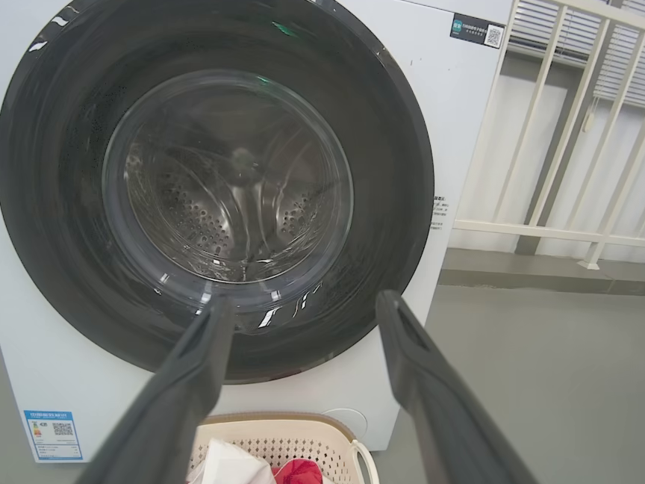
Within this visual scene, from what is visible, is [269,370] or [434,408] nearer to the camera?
[434,408]

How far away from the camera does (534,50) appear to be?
1397 mm

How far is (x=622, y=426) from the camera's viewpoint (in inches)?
32.85

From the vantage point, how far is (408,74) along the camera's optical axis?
1.420 ft

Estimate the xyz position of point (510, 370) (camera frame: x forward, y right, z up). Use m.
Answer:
(0.991, 0.527, -0.362)

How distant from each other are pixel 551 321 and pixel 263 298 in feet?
4.000

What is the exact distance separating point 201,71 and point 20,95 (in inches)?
6.88

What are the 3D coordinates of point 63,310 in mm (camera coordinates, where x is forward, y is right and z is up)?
(426, -312, -83)

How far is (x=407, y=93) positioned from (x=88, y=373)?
0.554 m

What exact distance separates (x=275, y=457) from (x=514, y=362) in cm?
78.4

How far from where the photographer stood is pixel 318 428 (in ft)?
1.852

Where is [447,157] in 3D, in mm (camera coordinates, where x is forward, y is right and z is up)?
(475, 161, 107)

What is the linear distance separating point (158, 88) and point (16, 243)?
0.234 meters

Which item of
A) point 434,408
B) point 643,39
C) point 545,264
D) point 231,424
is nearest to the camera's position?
point 434,408

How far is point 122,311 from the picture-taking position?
1.467ft

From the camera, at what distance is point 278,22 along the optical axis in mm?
365

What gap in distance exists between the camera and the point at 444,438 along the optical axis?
0.199 ft

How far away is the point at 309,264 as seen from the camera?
0.515 meters

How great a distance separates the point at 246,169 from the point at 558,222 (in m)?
1.829

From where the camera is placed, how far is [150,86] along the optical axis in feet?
1.293

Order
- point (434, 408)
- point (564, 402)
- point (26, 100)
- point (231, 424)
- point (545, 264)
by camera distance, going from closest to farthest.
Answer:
point (434, 408) < point (26, 100) < point (231, 424) < point (564, 402) < point (545, 264)

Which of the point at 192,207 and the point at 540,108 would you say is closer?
the point at 192,207
